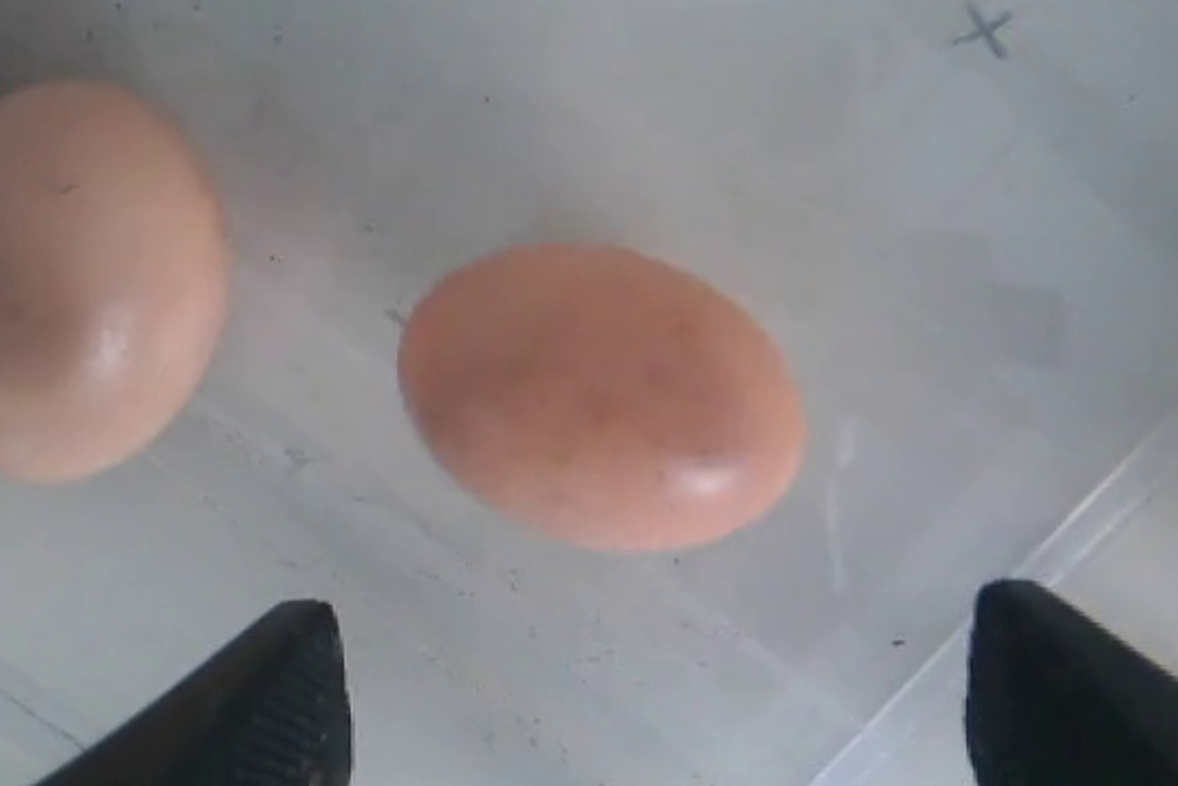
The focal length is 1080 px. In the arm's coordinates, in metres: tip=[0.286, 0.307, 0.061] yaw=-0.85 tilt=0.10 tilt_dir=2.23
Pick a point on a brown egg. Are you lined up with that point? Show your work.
Brown egg: pixel (82, 255)
Where the gripper would land: (675, 509)
Offset right in the image ≈ -0.078 m
Offset up in the image ≈ 0.035 m
Image right, in the arm's axes = (cos(yaw), sin(yaw)) = (cos(-0.85), sin(-0.85)) = (0.660, -0.751)
Image up, in the arm's axes = (-sin(yaw), cos(yaw)) = (0.751, 0.660)
Move = offset right × image right + offset up × image up = -0.078 × (0.660, -0.751) + 0.035 × (0.751, 0.660) = (-0.025, 0.082) m
Target = tip + move = (0.286, 0.307) + (-0.025, 0.082) = (0.261, 0.389) m
Distance to move = √((-0.025)² + 0.082²) = 0.086 m
Lined up (within 0.02 m)? 0.086 ≥ 0.02, so no
